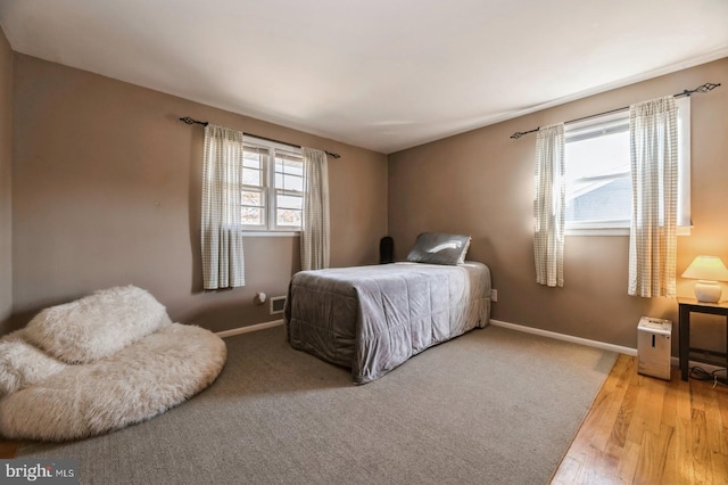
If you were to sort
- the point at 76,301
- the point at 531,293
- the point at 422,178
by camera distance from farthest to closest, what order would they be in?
the point at 422,178 → the point at 531,293 → the point at 76,301

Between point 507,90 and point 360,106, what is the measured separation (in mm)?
1363

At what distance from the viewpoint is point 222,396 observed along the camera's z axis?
5.89ft

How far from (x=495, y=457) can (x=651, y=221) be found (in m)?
2.21

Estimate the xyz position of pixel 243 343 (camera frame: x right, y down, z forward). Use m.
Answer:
(-1.12, 0.94, 2.73)

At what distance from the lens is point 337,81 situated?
2469 millimetres

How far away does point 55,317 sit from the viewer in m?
1.84

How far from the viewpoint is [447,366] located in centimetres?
227

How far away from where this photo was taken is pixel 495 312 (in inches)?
131

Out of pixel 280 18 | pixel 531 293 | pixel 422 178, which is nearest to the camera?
pixel 280 18

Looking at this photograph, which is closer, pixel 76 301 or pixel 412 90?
pixel 76 301

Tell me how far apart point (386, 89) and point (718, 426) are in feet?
9.99

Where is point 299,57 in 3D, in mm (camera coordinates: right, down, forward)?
(-471, -1354, 2133)

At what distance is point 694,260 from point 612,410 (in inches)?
51.1

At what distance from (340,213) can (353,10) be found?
8.08 ft

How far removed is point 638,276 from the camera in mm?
2344

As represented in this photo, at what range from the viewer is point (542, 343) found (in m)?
2.74

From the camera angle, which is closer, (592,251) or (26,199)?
(26,199)

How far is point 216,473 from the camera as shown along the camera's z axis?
1221mm

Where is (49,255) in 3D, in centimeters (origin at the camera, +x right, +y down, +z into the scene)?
(-234, 10, 217)

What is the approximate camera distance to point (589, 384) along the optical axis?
1.97 meters

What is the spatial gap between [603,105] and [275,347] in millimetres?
3635

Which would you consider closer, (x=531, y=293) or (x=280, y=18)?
(x=280, y=18)
